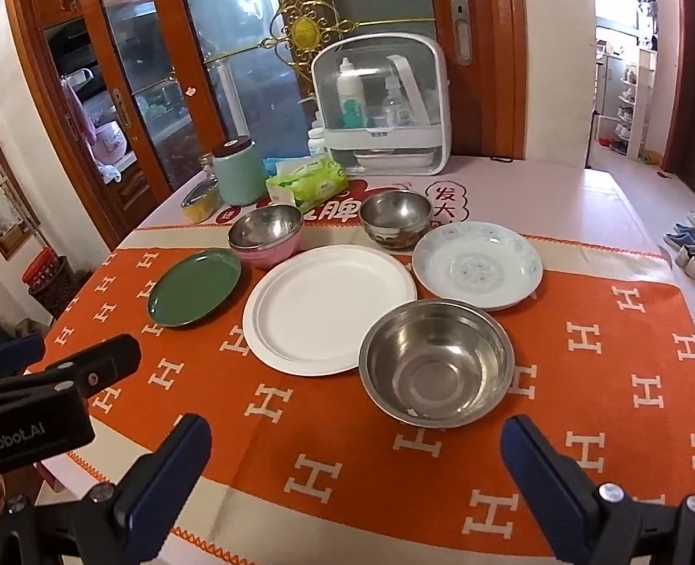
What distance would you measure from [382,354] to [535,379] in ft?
0.57

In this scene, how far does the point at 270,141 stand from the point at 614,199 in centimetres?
84.3

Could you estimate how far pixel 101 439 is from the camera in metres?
0.36

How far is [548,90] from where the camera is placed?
59.3 centimetres

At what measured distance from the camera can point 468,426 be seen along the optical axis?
0.32 meters

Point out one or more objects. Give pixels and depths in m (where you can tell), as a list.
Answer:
- pale blue patterned plate (477, 264): 0.472 m
- pink-sided steel bowl (266, 235)
- green plate (194, 289): 0.547 m
- patterned steel bowl (395, 218)
- wide steel bowl (436, 362): 0.376 m
- large white plate (330, 308): 0.465 m

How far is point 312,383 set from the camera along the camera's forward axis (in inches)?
15.26

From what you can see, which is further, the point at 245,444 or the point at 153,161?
the point at 153,161

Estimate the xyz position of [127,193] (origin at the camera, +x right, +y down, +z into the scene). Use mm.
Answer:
(-1069, -457, 1457)

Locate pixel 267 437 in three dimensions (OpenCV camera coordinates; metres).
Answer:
(-0.087, 0.163, 0.344)

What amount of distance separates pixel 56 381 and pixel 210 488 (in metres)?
0.29

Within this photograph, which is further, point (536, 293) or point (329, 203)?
point (329, 203)

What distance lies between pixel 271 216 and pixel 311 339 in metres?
0.24

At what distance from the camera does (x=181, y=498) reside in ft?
0.27

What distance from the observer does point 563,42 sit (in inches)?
19.81

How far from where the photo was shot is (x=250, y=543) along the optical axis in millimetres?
260

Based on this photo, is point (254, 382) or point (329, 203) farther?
point (329, 203)

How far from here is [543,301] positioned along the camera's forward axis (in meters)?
0.41
